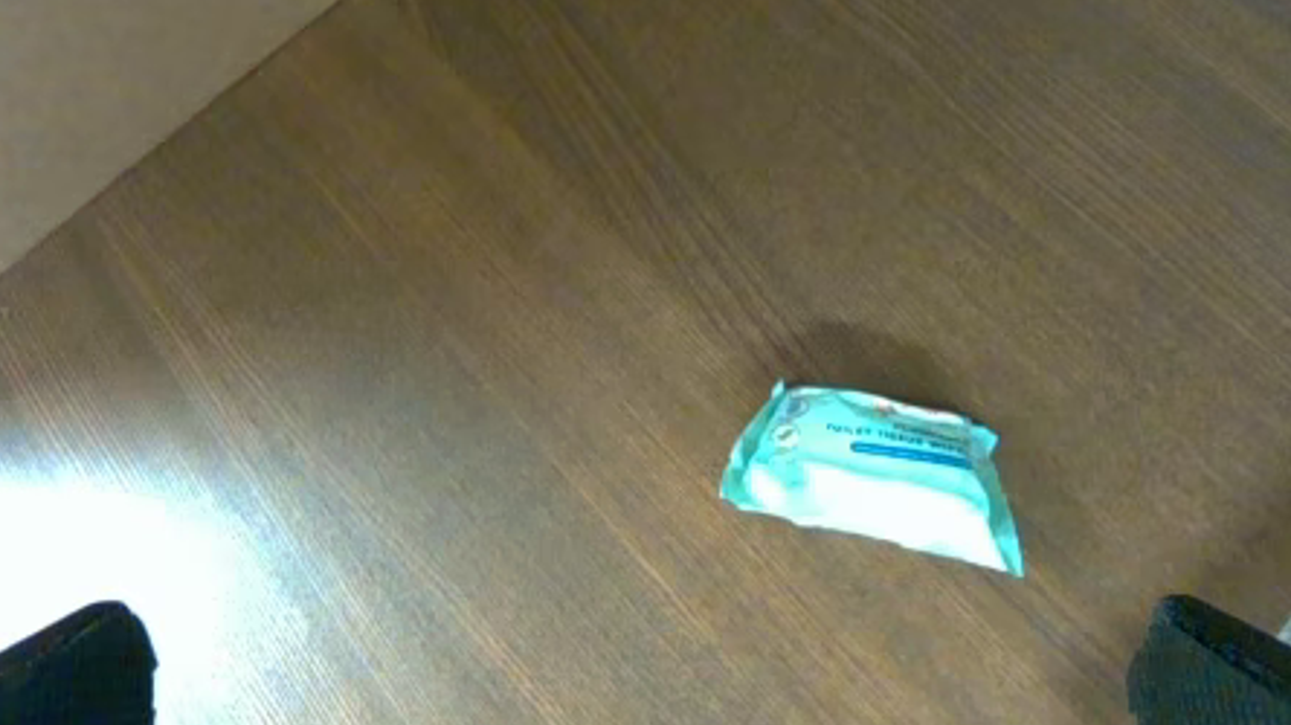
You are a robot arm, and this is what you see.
open gripper how much for the teal wipes packet in millimeters? Number only.

57

From the image, estimate how long the teal wipes packet really is. I need it in millimeters. Number only.

112

What distance is the teal wipes packet from the camera at in millimeters? Number only.

388

